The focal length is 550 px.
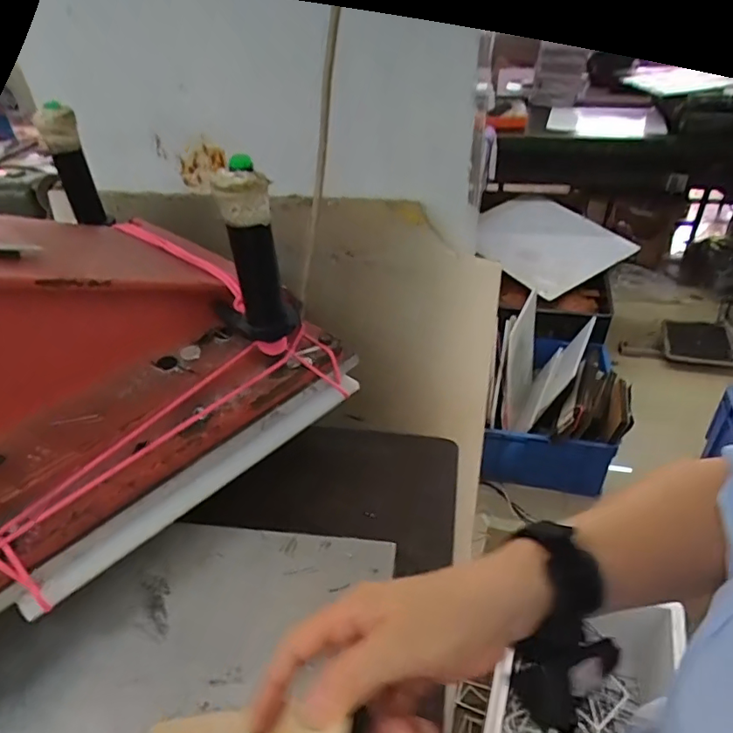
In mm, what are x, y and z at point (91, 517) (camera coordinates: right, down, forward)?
(-192, 106, 382)

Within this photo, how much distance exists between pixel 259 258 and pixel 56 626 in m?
0.313

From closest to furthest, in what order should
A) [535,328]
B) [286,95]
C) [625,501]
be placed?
[625,501], [286,95], [535,328]

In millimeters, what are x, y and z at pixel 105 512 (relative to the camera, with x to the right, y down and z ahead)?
(-185, 103, 387)

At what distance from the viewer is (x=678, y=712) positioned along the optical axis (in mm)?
248

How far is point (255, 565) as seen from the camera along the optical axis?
0.441 meters

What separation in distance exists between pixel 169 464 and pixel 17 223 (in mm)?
274

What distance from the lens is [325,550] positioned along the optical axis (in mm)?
451

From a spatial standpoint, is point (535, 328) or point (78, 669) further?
point (535, 328)

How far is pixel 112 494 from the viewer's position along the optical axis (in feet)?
1.284

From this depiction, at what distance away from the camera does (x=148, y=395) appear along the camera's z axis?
44.7 cm

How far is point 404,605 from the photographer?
11.15 inches

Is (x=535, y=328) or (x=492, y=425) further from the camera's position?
(x=535, y=328)

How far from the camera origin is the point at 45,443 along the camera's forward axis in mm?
399

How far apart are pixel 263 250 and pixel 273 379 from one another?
11.9 cm

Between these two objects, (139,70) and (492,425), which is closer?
(139,70)

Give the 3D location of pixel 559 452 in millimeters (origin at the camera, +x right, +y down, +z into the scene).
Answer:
(616, 273, 1745)

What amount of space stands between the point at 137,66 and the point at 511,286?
1869mm

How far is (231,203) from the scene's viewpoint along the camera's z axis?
1.222 feet

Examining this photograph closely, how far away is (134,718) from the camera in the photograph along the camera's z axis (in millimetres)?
356

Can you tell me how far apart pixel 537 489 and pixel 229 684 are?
5.408ft

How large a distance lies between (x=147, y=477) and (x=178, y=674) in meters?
0.138

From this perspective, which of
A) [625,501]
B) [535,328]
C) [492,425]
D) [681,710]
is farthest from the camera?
[535,328]
